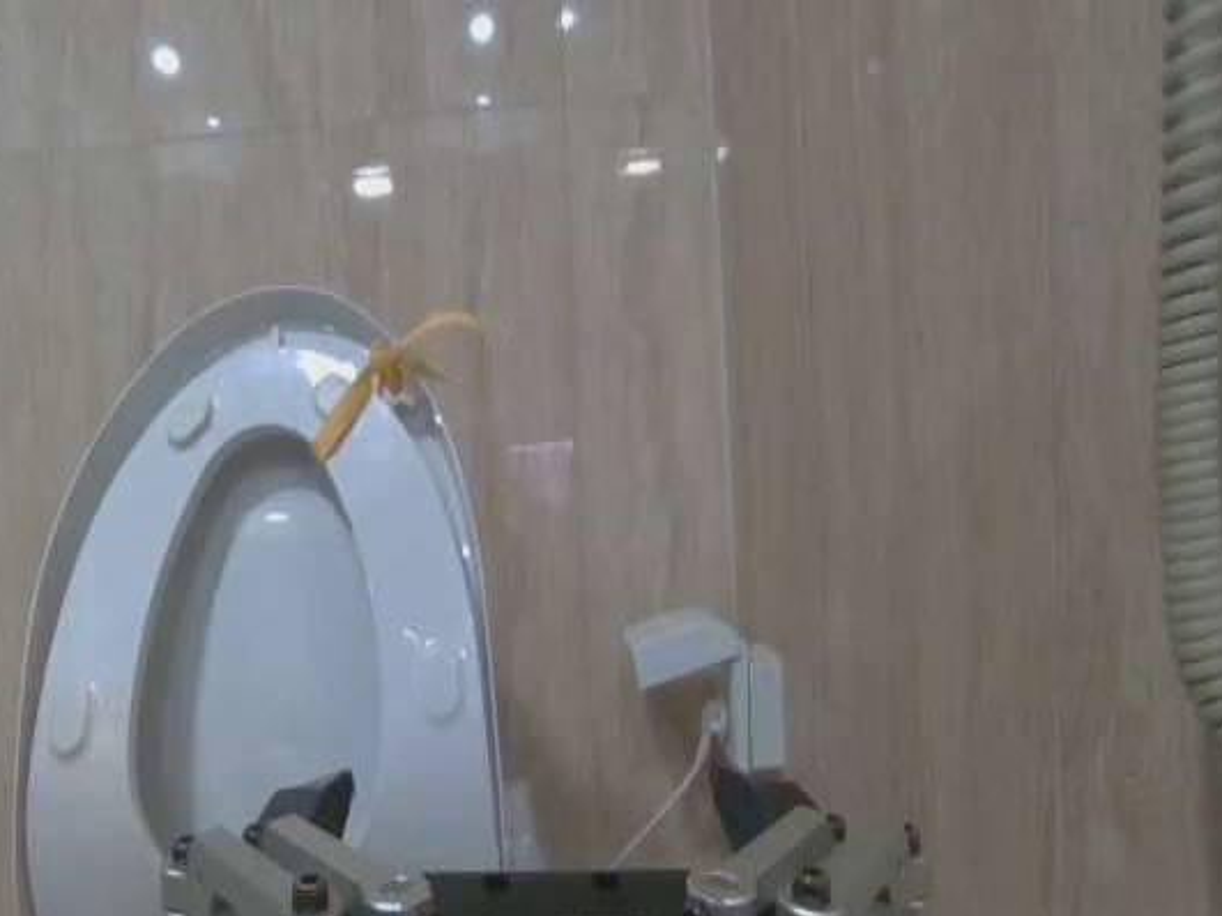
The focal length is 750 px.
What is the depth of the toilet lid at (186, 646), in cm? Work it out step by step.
Real size ≈ 38.0 cm
Opposite edges: (25, 659), (484, 623)
Size in pixels = √((484 − 25)² + (659 − 623)²) = 460 px
Distance = focal length × real size / size in pixels = 750 × 38.0 / 460 = 62.0 cm
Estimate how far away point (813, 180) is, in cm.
68.1
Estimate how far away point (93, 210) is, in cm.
93.8
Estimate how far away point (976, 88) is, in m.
0.458
